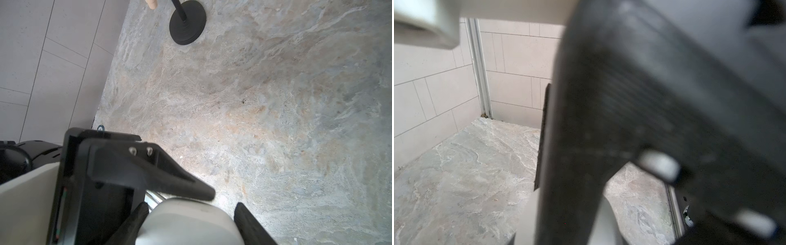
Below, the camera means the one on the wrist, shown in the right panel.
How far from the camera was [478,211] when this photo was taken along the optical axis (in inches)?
15.54

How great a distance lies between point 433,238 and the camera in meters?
0.32

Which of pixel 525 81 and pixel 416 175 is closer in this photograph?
pixel 416 175

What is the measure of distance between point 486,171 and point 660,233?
45.9 centimetres

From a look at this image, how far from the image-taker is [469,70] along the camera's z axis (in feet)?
2.29

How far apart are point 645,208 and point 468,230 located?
1.292 ft

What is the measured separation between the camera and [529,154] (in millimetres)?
590

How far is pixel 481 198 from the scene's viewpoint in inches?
16.68

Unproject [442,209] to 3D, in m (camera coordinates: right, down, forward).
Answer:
(-0.335, 0.184, 0.386)

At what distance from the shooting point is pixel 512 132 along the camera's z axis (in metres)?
0.69

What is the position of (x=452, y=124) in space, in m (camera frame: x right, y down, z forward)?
(-0.516, 0.005, 0.649)

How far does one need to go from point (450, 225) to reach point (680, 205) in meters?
0.52

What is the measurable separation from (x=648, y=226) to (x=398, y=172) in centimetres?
65.9

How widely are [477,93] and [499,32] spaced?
0.835ft

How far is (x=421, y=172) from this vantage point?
46.7 centimetres

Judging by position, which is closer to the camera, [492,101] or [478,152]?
[478,152]

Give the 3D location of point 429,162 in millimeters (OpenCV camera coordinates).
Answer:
(-476, 111, 502)

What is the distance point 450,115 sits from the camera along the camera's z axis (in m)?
0.63

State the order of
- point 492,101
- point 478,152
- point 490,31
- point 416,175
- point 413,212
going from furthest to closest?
1. point 492,101
2. point 490,31
3. point 478,152
4. point 416,175
5. point 413,212

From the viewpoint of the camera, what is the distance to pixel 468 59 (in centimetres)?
68.2

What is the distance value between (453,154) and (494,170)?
16.5cm

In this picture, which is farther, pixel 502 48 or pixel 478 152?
pixel 502 48

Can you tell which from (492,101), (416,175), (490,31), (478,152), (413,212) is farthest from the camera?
(492,101)
